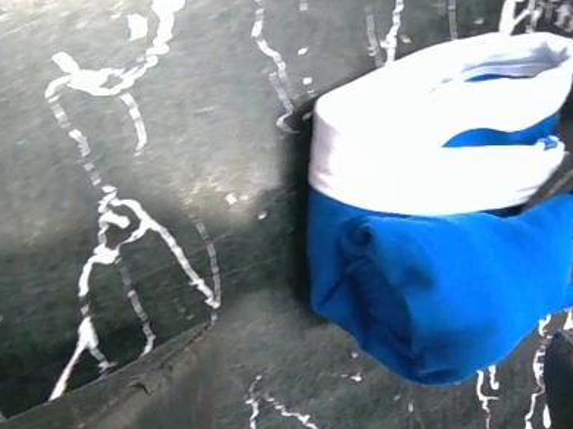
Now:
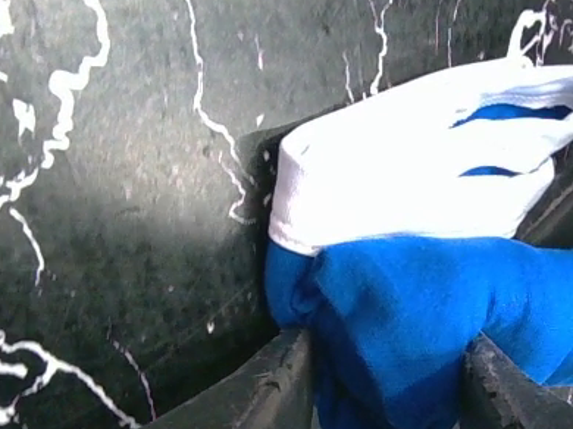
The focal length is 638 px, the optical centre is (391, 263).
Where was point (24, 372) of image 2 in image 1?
[126, 224]
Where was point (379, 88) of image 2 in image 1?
[396, 39]
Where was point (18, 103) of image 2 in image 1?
[134, 16]
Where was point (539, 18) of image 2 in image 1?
out of view
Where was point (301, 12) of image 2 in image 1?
out of view
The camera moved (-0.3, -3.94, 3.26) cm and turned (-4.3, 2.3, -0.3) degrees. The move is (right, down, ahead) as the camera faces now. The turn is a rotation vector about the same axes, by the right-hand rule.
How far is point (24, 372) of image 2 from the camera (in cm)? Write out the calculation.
Match in image 1: (126, 224)
Lens distortion: small
Corrected for the turn = (126, 224) rotated by (4.3, -2.3, 0.3) degrees = (94, 173)
Disparity in y = 173 − 372 = -199 px
Pixels from centre = 173 − 263 = -90 px
Depth = (focal length × move down − pixels from centre × move ahead) / disparity = (638 × (-3.94) − (-90) × 3.26) / (-199) = (-2513.72 − (-293.4)) / (-199) = -2220.32 / (-199) = 11.2 cm
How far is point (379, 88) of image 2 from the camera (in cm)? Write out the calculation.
Match in image 1: (396, 39)
Lens distortion: small
Corrected for the turn = (396, 39) rotated by (4.3, -2.3, 0.3) degrees = (371, -17)
Disparity in y = -17 − 88 = -105 px
Pixels from centre = -17 − 263 = -280 px
Depth = (focal length × move down − pixels from centre × move ahead) / disparity = (638 × (-3.94) − (-280) × 3.26) / (-105) = (-2513.72 − (-912.8)) / (-105) = -1600.92 / (-105) = 15.2 cm
